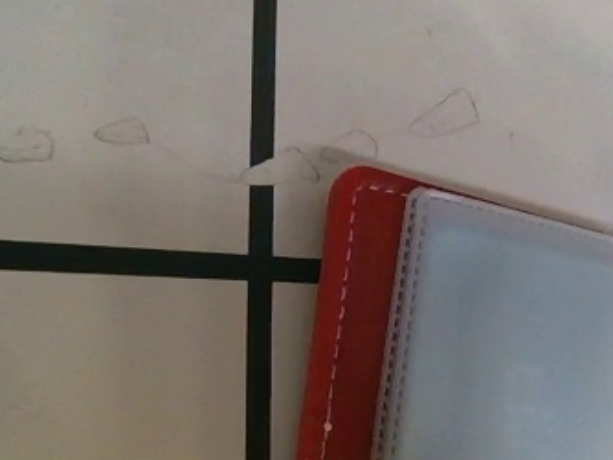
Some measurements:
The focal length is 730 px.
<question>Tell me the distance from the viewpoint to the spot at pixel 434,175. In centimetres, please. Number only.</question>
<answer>12.8</answer>
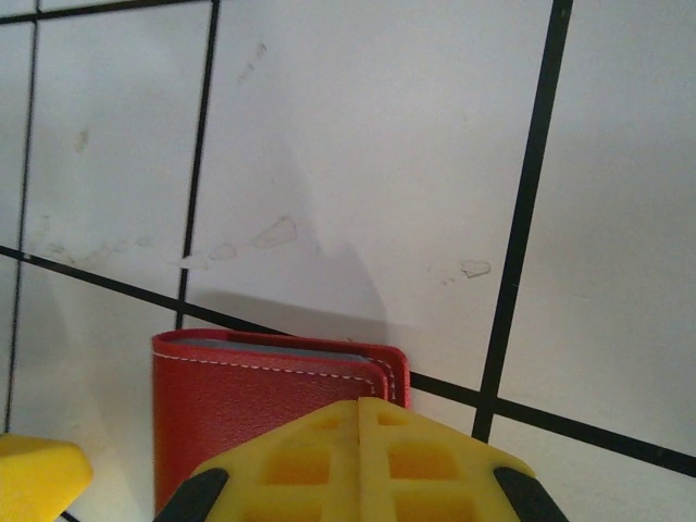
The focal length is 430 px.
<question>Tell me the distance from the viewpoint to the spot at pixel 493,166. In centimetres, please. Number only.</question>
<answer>9.7</answer>
